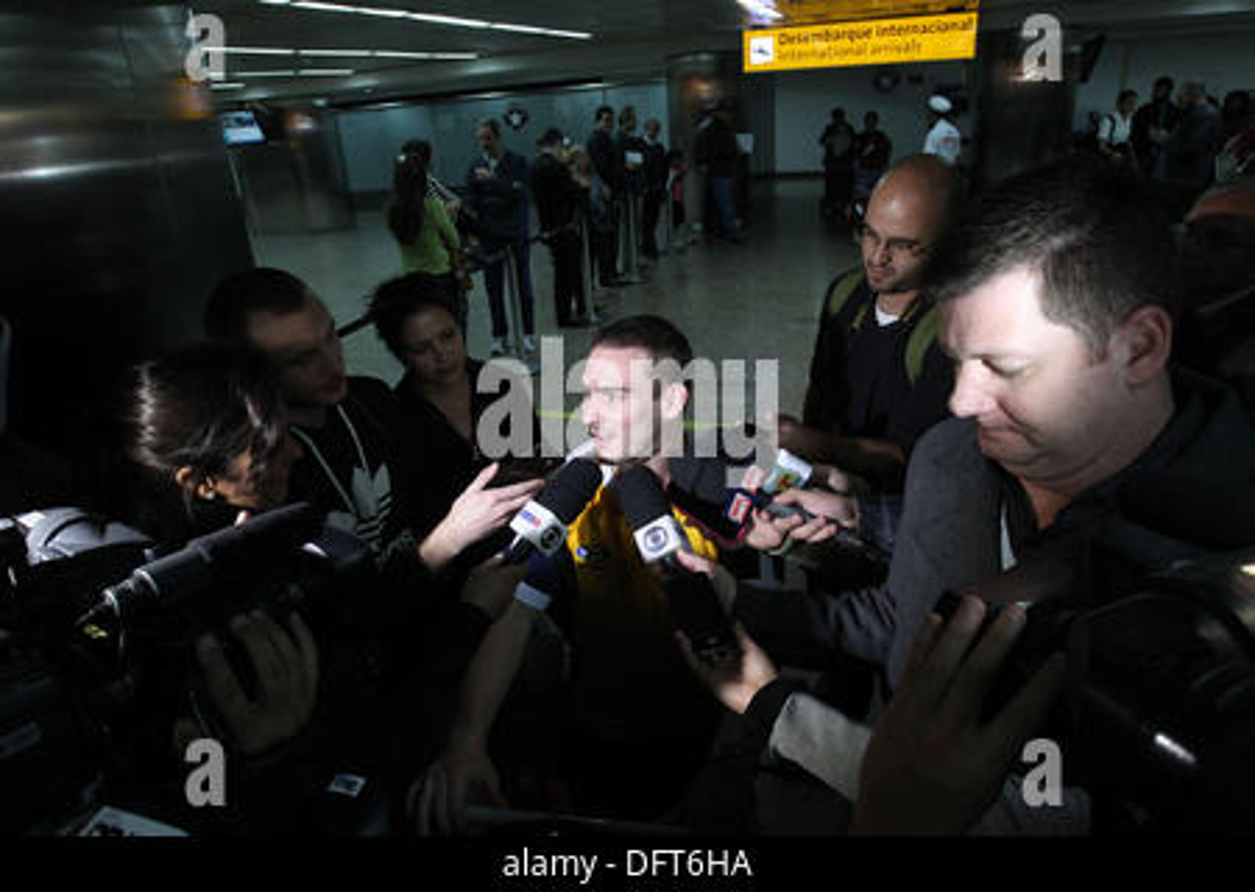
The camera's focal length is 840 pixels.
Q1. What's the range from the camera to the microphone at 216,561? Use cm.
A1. About 90.4cm.

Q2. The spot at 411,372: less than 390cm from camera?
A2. Yes.

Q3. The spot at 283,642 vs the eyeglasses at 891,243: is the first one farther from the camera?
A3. No.

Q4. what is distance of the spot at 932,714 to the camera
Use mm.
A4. About 744mm.

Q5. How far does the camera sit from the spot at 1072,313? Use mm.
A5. About 945mm.

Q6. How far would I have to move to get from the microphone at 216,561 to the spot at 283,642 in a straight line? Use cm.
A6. About 11.3cm.

